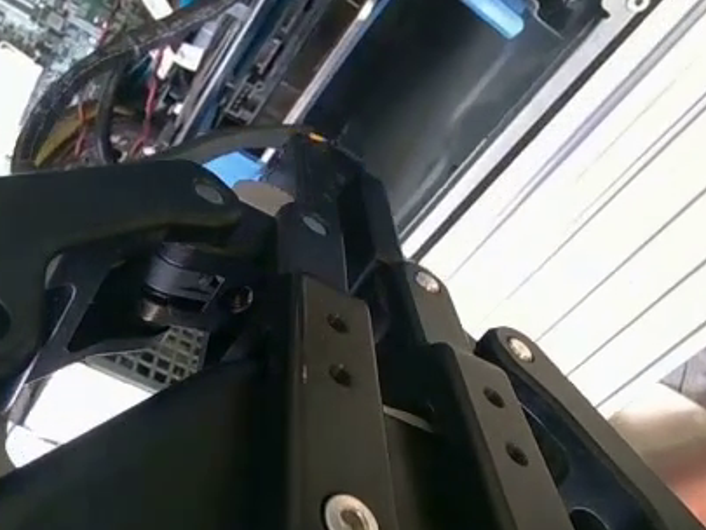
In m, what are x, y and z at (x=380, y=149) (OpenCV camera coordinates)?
(0.010, -0.043, 0.252)

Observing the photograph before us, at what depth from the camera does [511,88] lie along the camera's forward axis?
0.617ft

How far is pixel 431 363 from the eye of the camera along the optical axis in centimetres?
10.4

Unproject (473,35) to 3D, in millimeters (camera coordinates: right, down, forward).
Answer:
(40, -76, 227)

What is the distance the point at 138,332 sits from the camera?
105mm

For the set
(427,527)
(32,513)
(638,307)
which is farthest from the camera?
(638,307)

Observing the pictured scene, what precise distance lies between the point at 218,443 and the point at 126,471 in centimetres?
1.2

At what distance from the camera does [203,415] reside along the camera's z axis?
0.260ft

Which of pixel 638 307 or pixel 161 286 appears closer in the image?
pixel 161 286

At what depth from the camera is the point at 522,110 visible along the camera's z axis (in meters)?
0.175

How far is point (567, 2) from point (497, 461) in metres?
0.124

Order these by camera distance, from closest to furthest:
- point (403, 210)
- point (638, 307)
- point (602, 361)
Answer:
point (403, 210) → point (638, 307) → point (602, 361)

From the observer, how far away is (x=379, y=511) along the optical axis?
71 millimetres

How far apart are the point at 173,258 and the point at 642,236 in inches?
13.82

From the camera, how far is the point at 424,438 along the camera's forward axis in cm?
9.4

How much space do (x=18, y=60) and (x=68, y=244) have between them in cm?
27.0

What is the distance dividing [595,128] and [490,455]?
0.308m

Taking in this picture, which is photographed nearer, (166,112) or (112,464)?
(112,464)

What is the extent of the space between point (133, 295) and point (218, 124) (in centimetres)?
9.4

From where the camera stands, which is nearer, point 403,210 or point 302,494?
point 302,494

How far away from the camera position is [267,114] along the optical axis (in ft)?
0.615

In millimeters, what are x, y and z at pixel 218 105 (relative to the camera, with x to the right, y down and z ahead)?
(-37, -44, 188)

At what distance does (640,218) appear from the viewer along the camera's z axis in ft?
1.282
